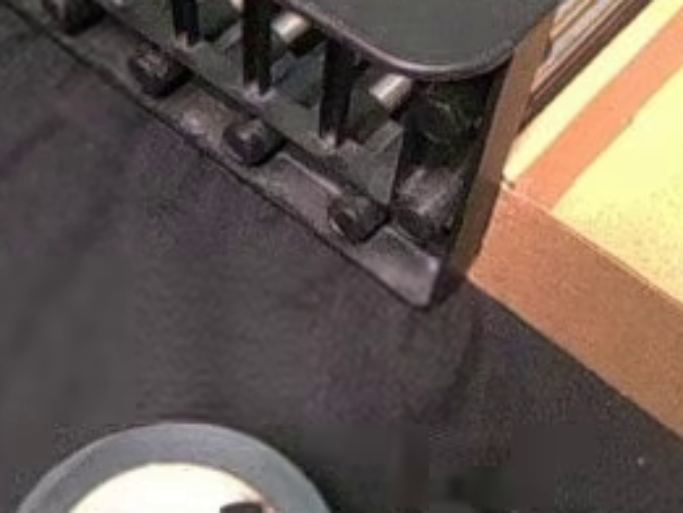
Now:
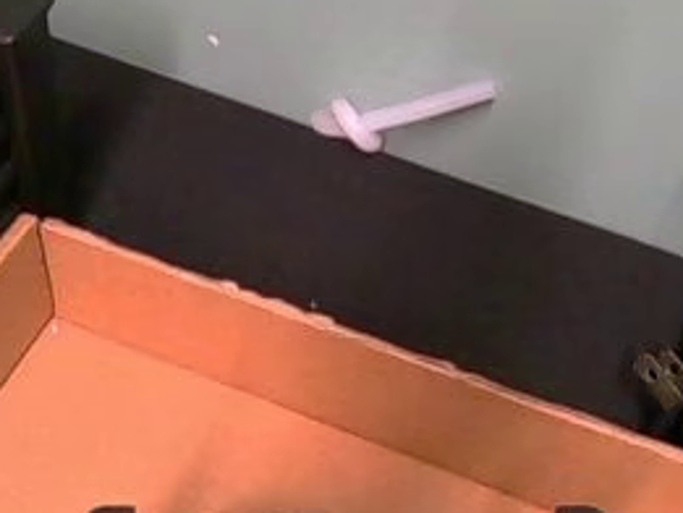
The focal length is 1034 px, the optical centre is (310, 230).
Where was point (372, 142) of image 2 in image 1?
out of view
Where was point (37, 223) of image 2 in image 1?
out of view
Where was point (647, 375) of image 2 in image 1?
out of view
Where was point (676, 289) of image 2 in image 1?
out of view
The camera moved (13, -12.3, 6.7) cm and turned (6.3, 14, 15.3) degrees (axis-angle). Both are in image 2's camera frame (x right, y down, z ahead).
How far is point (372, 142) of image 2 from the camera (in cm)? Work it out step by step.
Same point in image 1: out of view, so can't triangulate
Depth ≈ 34.3 cm
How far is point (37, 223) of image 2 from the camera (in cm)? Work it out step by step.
Same point in image 1: out of view, so can't triangulate
Depth ≈ 26.5 cm
